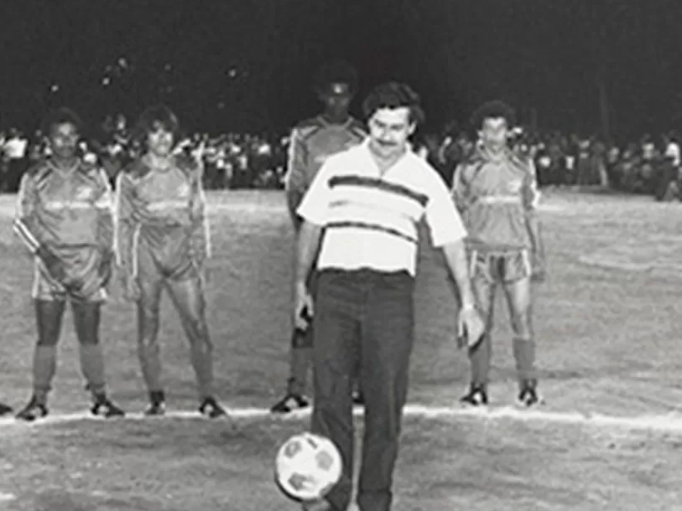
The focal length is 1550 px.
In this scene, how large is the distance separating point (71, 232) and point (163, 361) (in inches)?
114

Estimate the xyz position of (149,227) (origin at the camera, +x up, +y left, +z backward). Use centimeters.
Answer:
(17, 113, -914)

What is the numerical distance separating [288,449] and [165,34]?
169 ft

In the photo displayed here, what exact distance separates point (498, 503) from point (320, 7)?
5171 centimetres

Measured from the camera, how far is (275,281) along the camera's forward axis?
57.9 ft

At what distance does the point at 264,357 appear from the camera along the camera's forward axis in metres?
12.0

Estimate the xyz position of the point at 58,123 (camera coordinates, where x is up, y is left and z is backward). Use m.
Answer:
(0.77, 1.65, -9.05)

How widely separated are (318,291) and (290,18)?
5130cm

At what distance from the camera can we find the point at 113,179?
34154 millimetres

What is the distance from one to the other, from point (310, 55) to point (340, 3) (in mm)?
2318

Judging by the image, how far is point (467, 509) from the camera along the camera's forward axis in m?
6.88

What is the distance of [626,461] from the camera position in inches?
313

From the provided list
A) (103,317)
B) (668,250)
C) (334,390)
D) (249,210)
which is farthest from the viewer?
(249,210)

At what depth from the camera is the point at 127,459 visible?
26.1 feet

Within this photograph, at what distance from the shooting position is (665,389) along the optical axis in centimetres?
1037

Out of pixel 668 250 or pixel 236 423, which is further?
pixel 668 250

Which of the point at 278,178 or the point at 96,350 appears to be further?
the point at 278,178

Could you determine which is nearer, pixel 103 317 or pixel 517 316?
pixel 517 316

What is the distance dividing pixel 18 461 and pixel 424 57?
5018cm

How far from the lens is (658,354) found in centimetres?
1197

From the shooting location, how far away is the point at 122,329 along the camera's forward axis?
531 inches

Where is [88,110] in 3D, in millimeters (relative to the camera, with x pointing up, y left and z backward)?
(5464, 9477, -58280)

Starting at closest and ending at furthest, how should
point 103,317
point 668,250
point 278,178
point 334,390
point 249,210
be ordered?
point 334,390
point 103,317
point 668,250
point 249,210
point 278,178
